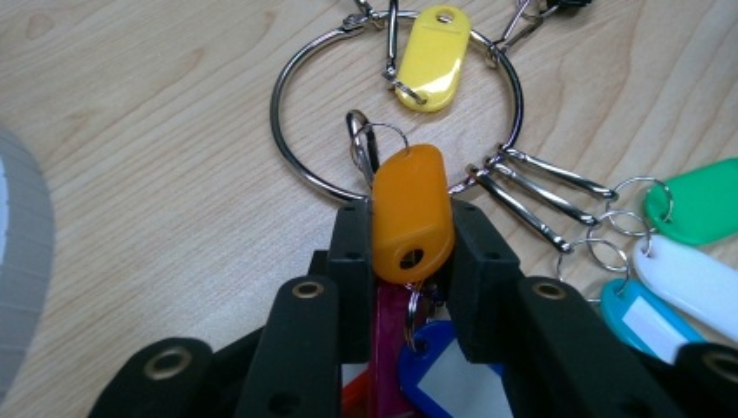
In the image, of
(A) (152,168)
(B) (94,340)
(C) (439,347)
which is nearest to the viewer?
(C) (439,347)

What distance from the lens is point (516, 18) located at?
152mm

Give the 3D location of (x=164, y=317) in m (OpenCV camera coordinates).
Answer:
(-0.059, 0.031, 0.107)

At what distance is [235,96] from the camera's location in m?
0.140

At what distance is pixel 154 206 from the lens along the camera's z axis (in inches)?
4.80

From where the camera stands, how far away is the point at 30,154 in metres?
0.131

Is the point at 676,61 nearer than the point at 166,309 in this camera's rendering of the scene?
No

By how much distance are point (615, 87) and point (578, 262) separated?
0.072m

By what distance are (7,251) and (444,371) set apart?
4.71 inches

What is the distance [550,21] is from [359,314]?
0.480ft

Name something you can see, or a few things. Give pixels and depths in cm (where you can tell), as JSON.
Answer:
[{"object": "big metal ring", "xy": [300, 164]}, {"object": "orange tag", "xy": [411, 216], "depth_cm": 8.4}]

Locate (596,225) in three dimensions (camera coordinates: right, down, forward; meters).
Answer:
(0.070, 0.005, 0.116)

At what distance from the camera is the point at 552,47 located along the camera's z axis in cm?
14.7

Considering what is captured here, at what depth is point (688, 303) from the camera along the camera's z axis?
103 millimetres

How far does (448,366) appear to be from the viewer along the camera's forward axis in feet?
0.268

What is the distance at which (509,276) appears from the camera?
0.236 ft

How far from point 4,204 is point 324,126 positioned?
0.096 m

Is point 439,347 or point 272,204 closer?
point 439,347
